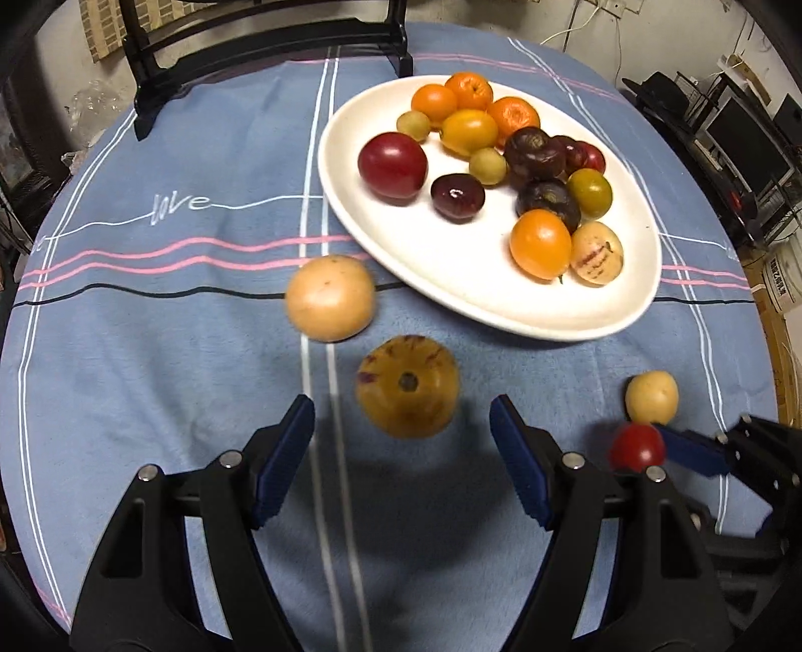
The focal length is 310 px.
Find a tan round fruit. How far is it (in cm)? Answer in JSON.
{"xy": [330, 300], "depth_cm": 13.6}
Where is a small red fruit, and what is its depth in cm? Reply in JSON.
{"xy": [639, 447], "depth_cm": 9.6}
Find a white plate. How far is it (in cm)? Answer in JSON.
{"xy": [463, 266], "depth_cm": 16.9}
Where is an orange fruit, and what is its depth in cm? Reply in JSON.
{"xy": [471, 89], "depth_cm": 20.0}
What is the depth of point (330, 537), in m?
0.115
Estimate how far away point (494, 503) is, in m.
0.128
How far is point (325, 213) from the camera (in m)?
0.181
